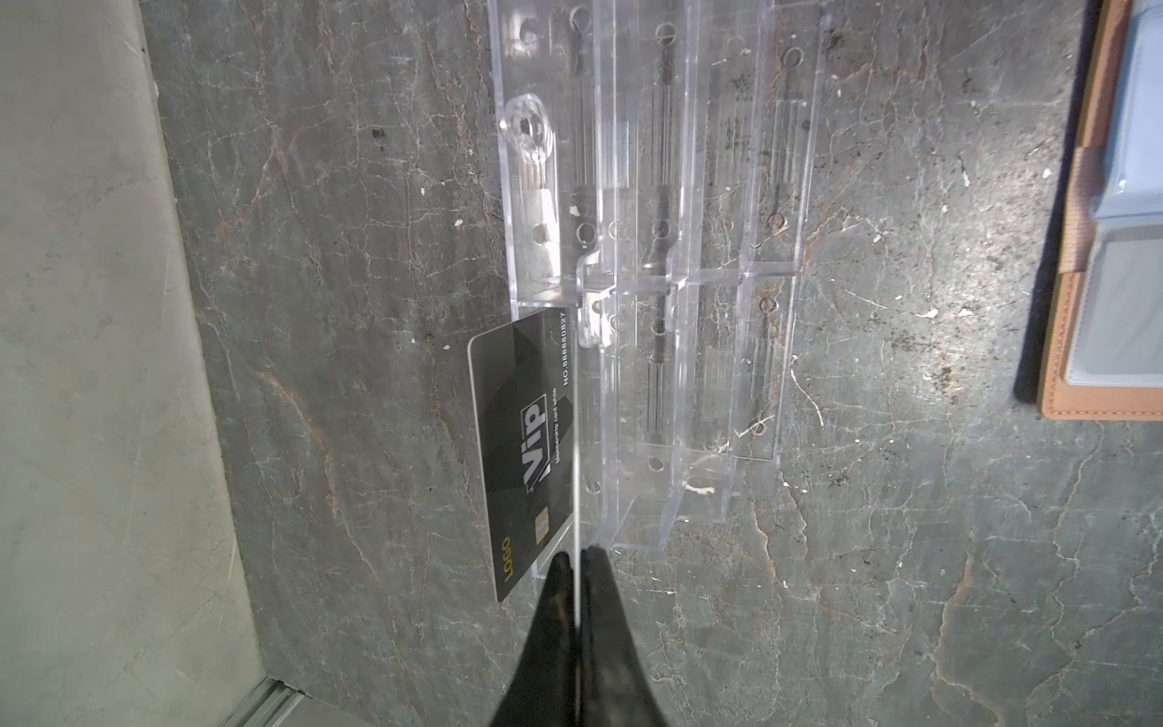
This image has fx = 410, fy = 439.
**How far off is the dark grey credit card at pixel (518, 357) from whoever took this picture?
A: 12.8 cm
B: 41.2 cm
C: 73.9 cm
D: 23.0 cm**
A: 12.8 cm

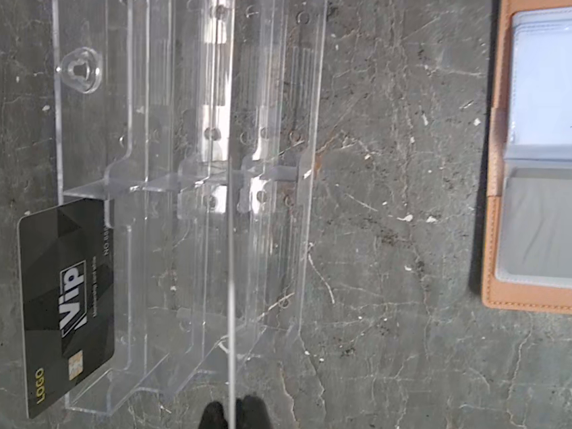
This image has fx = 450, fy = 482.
**How far off is the dark grey credit card at pixel (63, 237) from whoever took this picture?
A: 19.7 cm
B: 35.4 cm**
A: 19.7 cm

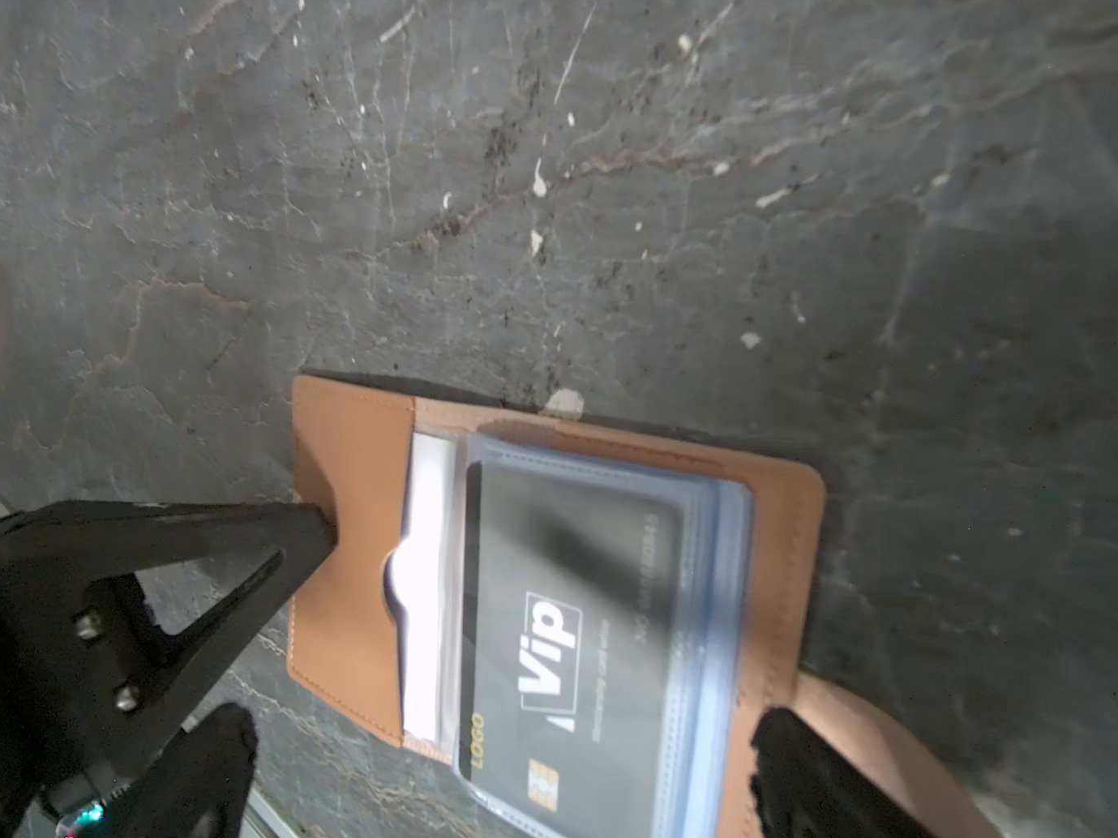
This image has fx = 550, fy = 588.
**How far off is the dark credit card at pixel (569, 549) from whoever took this picture?
A: 12.6 cm
B: 8.4 cm**
A: 12.6 cm

